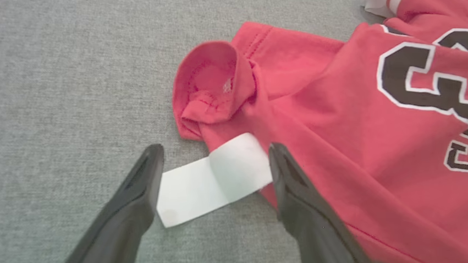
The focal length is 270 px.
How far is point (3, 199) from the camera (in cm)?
11.1
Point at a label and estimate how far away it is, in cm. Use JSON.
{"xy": [209, 179], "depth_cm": 13.6}
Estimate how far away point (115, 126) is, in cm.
13.8
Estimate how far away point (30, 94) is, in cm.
13.5
